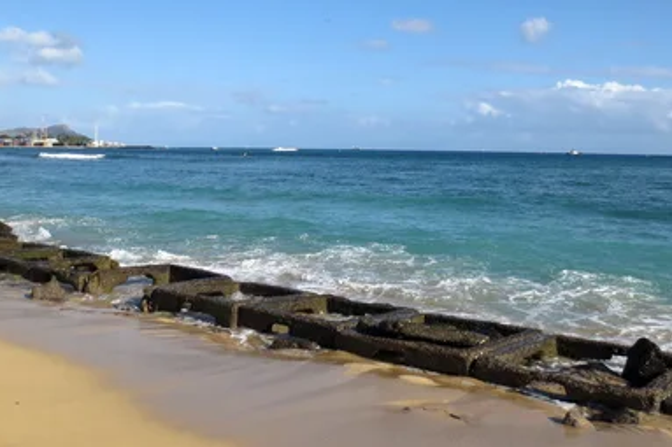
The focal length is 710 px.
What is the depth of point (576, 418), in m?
5.926
